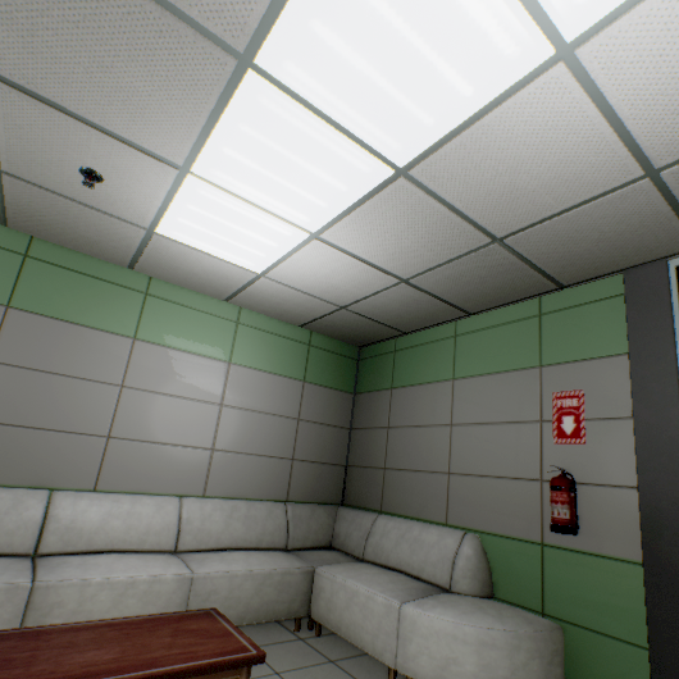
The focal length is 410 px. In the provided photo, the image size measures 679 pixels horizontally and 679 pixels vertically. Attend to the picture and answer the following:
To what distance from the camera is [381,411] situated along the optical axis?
5212 millimetres

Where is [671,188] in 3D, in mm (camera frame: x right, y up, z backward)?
(1952, 876, -2347)

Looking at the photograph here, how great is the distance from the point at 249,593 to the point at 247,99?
3.74 metres

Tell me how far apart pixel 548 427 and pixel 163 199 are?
140 inches

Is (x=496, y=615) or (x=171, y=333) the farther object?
(x=171, y=333)

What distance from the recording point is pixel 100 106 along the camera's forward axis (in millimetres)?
2434

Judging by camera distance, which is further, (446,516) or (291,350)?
(291,350)

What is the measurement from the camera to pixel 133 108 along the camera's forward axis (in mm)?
2407

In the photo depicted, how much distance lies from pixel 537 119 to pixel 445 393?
2.90 m

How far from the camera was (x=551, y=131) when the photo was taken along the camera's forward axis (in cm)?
212

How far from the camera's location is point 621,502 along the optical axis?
2.75 meters

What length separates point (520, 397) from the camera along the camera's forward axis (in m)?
3.65

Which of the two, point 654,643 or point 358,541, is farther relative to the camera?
point 358,541

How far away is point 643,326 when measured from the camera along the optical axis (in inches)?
117

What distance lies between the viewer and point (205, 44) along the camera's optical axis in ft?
6.53

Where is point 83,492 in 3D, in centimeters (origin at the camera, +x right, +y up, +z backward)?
(-226, -137, -371)

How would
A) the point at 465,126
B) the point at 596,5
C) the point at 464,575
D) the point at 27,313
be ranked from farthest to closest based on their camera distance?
the point at 27,313
the point at 464,575
the point at 465,126
the point at 596,5

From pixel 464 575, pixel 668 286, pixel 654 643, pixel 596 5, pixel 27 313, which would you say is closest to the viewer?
pixel 596 5

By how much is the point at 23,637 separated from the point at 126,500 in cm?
179

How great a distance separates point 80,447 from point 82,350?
2.97 feet

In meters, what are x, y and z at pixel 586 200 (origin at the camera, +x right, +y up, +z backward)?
(1.56, 0.87, -2.56)

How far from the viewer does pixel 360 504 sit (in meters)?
5.03

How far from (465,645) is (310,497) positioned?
2.73 metres
